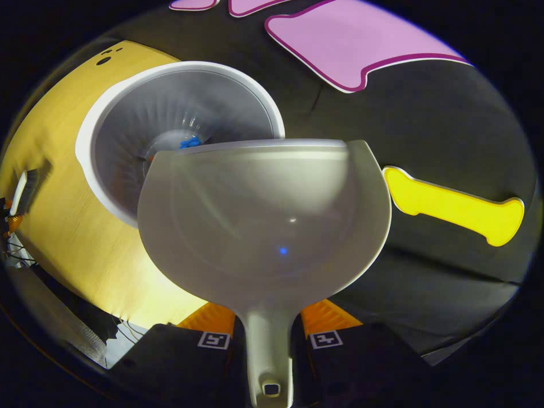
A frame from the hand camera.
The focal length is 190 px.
Prompt: Which is the more faraway one, pixel column 338, row 322 or the dustpan near column 266, row 226?
Response: The dustpan near column 266, row 226.

Prompt: How much further away from here is pixel column 373, row 269 than pixel column 272, row 174?
Response: 34.6 centimeters.

Prompt: How far away does pixel column 145, row 312 sit from the point where this was shot?
Response: 31.0 centimeters.

